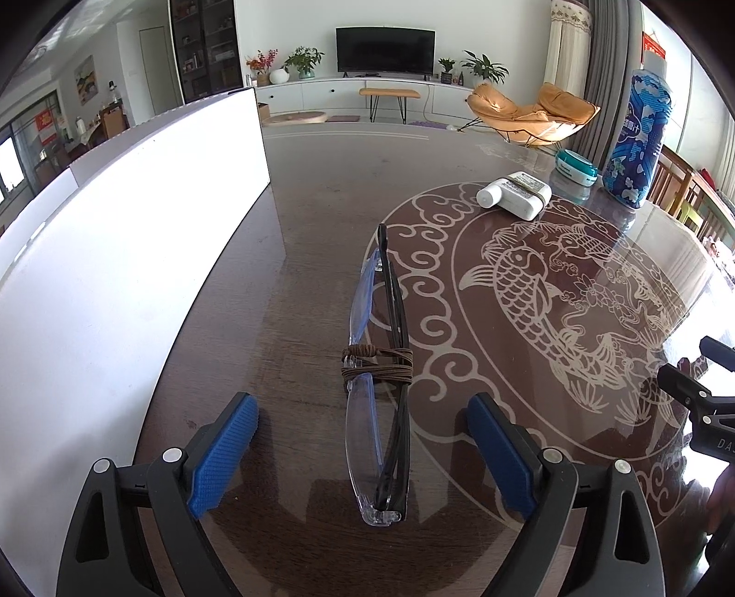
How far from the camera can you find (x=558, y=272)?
179 mm

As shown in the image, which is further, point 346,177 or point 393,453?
point 346,177

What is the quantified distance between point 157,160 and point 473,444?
0.201 metres

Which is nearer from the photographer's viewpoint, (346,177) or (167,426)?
(167,426)

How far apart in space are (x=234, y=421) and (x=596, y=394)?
0.593ft

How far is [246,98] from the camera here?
0.568 feet

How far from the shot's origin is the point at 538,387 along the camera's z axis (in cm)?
12.1

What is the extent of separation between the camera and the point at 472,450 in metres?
0.103

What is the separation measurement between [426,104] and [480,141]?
91.40 inches

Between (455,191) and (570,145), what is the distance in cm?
284.2

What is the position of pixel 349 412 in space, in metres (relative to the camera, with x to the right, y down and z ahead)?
(-0.008, 0.049, 0.116)

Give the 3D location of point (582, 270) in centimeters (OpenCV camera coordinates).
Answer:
(17.6, -2.7, 18.3)

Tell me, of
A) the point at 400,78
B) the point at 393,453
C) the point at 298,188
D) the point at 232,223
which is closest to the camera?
the point at 393,453

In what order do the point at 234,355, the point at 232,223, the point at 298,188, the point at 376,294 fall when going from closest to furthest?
the point at 234,355
the point at 376,294
the point at 232,223
the point at 298,188

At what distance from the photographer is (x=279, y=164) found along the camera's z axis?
0.292 m

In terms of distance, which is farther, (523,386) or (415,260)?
(415,260)

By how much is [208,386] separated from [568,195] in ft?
1.345

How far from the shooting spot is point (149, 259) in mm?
110

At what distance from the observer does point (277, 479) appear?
9.4 cm

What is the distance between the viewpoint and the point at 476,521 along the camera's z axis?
0.082 meters

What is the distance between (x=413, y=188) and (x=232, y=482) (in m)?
0.256

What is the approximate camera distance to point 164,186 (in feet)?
0.365

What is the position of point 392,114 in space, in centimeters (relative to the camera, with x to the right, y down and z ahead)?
(23.7, -166.2, 216.5)
